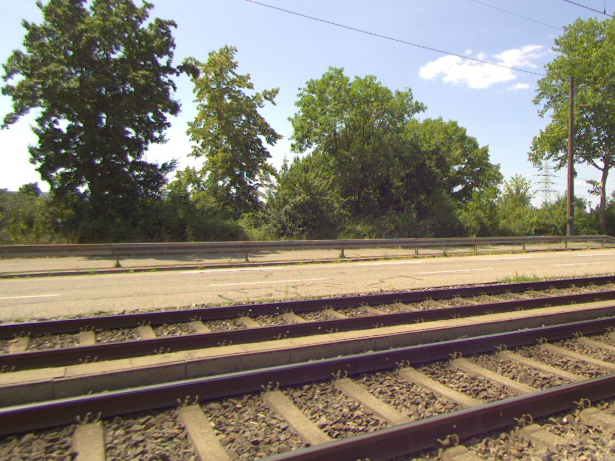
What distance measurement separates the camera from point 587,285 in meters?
10.1

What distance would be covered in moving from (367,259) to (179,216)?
25.3 feet

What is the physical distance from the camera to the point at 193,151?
87.2 ft

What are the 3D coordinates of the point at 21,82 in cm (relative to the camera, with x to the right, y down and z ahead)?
(-991, -499, 1810)

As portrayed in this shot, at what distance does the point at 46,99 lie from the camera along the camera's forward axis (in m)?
21.1

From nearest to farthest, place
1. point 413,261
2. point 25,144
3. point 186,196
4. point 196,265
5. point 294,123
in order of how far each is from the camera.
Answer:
point 196,265
point 413,261
point 25,144
point 186,196
point 294,123

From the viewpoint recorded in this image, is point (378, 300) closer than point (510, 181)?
Yes

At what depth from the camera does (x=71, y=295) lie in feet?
32.7

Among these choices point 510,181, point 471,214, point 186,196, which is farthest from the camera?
point 510,181

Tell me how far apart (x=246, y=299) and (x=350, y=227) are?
16.6 metres

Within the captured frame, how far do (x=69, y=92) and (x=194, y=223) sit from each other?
20.7ft

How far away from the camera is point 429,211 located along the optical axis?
29.0m

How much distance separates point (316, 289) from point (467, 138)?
7256 cm

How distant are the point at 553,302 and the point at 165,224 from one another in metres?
15.5

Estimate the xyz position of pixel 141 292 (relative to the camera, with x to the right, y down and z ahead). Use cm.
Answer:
(-325, 119, 1018)

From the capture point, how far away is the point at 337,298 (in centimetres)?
796

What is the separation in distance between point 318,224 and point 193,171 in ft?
27.3

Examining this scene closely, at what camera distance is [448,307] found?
23.1 feet

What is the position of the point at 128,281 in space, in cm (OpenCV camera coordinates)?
(-430, 117, 1246)

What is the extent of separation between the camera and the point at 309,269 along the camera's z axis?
14.7 m

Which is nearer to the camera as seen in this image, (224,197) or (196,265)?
(196,265)

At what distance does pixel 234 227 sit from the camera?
21282 millimetres

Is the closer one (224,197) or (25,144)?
(25,144)
